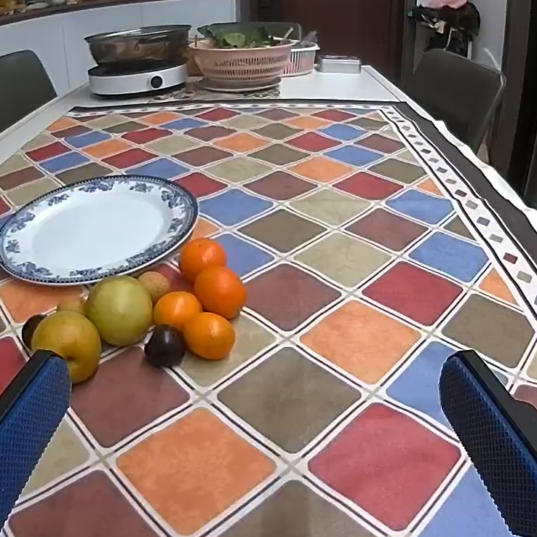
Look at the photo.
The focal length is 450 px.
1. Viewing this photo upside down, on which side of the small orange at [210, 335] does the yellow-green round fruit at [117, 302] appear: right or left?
right
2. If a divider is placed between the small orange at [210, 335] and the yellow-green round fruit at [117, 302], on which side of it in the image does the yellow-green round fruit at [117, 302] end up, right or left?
left
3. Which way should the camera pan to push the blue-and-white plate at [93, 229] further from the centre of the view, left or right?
right
